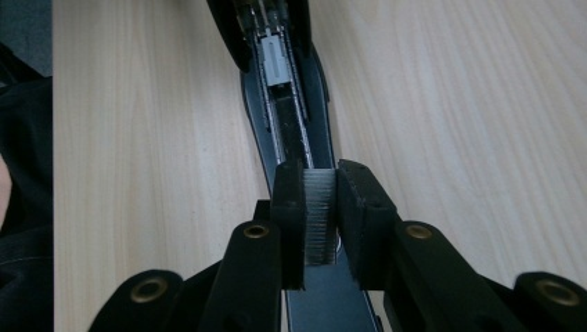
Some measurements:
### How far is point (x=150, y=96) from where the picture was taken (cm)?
21.3

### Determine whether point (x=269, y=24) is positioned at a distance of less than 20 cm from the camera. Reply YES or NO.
YES.

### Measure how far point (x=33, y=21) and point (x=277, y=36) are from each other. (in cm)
134.4

